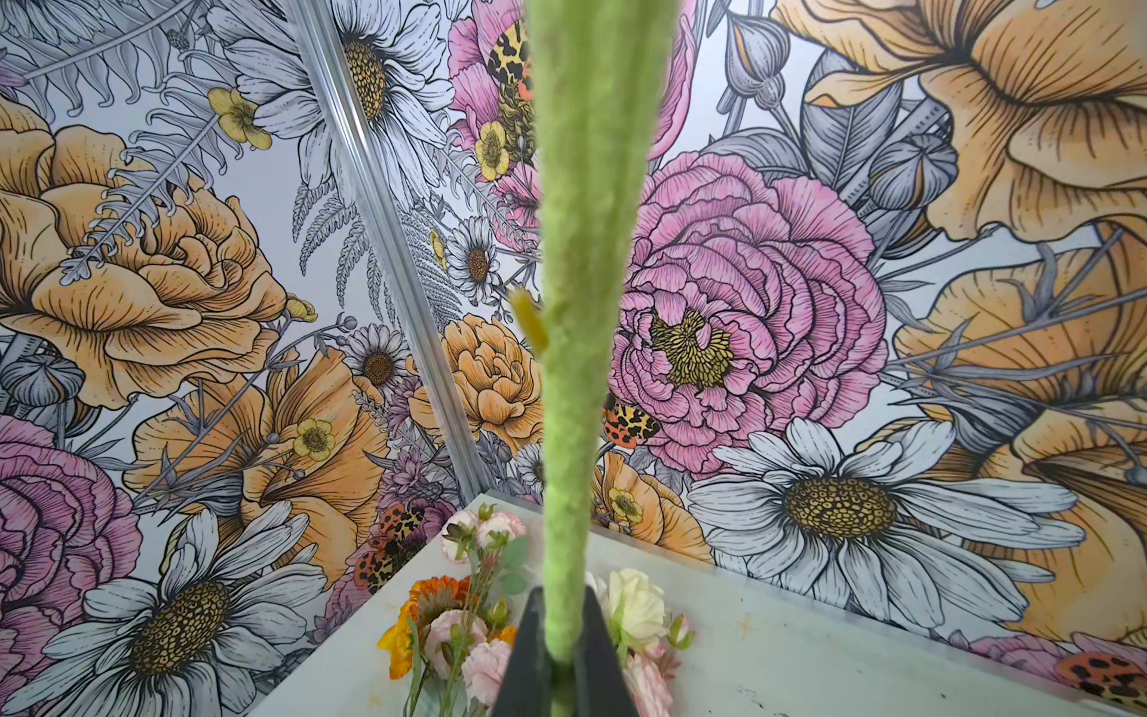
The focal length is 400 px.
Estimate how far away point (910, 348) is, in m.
0.348
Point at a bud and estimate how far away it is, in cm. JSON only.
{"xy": [914, 165], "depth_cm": 30.2}
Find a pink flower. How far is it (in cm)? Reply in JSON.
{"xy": [750, 332], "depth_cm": 42.1}
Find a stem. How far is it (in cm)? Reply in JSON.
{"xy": [1037, 324], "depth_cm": 29.8}
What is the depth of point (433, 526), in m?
0.805
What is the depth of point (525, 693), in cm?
6.4
